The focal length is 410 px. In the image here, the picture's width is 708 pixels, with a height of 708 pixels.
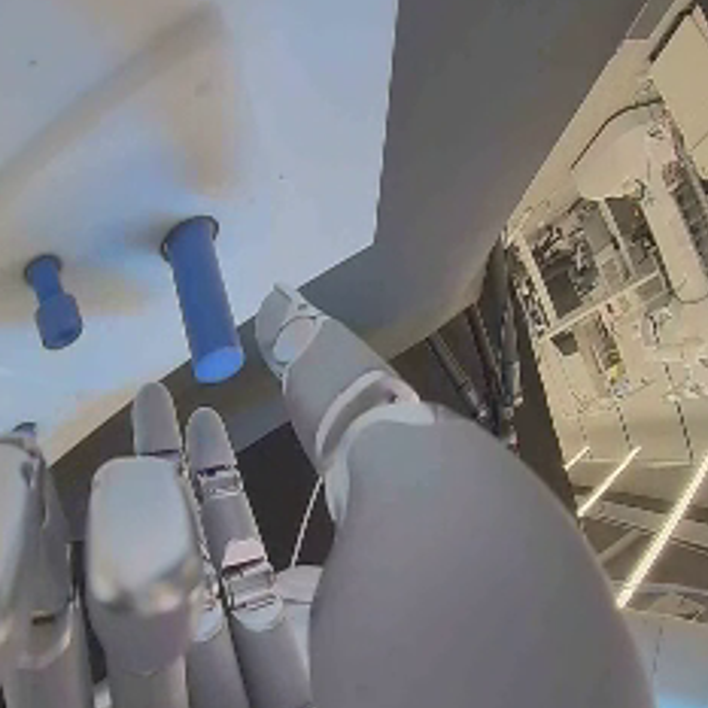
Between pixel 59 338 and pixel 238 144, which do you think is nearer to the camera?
pixel 59 338

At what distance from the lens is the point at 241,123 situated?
0.380 ft

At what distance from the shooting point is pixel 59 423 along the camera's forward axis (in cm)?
18.4

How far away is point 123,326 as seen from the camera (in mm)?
157

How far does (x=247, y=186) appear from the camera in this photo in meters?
0.141

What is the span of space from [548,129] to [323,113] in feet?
0.535

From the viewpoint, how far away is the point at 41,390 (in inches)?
5.82

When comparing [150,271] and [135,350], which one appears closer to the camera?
[150,271]

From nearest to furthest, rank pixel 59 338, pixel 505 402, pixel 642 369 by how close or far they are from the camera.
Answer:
pixel 59 338
pixel 505 402
pixel 642 369

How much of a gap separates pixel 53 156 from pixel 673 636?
515 millimetres

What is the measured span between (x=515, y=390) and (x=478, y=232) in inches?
14.29

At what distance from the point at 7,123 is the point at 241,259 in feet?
0.374

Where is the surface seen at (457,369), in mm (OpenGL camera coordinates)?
(171, -17, -674)

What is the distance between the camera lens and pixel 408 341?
1.989 ft

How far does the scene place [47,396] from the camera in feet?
0.510

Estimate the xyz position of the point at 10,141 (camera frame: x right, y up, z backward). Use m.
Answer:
(-0.073, 0.043, -0.069)

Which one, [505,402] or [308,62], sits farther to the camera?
[505,402]

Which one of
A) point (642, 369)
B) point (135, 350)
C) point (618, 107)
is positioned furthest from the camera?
point (642, 369)

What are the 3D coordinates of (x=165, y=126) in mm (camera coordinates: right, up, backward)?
(-48, 51, -99)

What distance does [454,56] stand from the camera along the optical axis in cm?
14.0

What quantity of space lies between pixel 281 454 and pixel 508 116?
1.781 feet

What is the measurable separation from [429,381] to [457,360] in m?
0.062

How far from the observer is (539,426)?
1.237 metres
